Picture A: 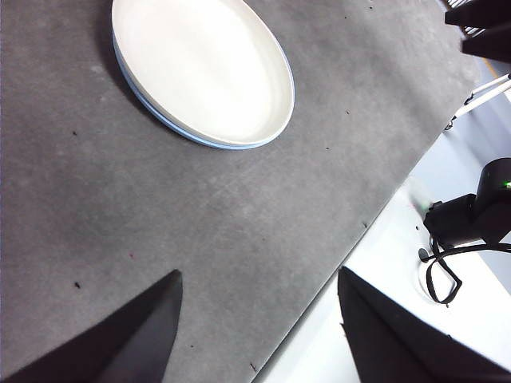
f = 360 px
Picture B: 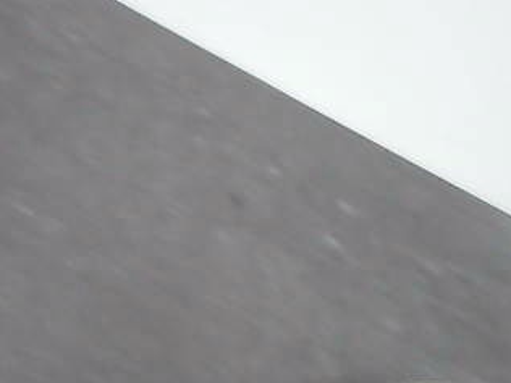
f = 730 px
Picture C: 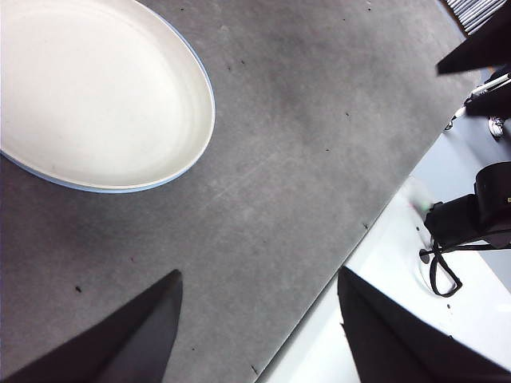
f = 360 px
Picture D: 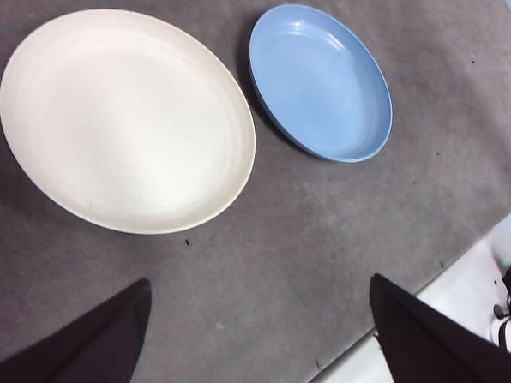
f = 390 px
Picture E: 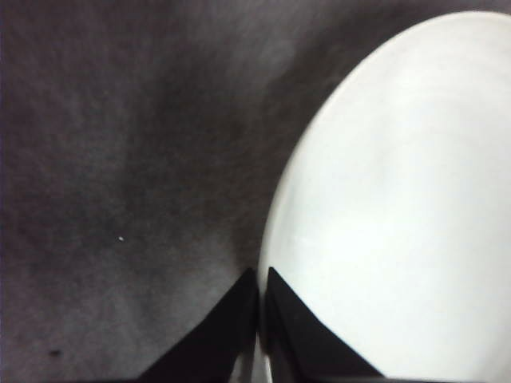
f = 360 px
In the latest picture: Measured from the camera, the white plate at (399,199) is 15 cm away.
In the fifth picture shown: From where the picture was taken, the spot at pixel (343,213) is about 14 cm away.
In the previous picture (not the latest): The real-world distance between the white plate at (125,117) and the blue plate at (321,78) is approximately 25 cm.
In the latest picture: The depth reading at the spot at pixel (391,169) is 15 cm.
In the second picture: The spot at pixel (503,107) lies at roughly 74 cm from the camera.
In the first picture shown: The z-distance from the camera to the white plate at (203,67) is 39 cm.
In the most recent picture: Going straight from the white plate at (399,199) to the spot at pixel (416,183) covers 1 cm.
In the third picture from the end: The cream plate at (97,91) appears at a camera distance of 31 cm.
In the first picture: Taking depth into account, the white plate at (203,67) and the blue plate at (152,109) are 9 cm apart.
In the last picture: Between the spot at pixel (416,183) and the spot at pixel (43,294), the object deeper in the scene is the spot at pixel (416,183).
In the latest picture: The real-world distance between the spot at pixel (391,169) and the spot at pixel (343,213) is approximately 3 cm.
